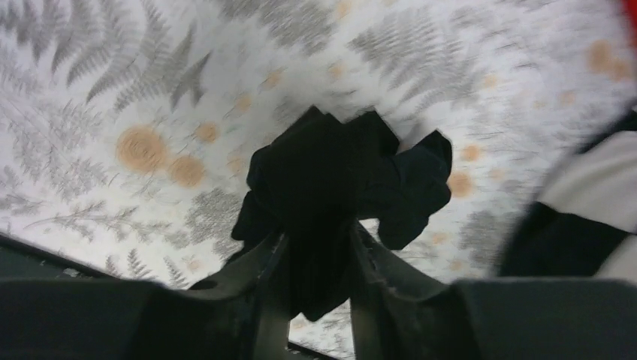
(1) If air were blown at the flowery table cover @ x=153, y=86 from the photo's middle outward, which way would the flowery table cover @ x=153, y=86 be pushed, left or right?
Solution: Left.
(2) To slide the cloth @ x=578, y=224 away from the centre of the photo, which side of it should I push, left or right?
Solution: Left.
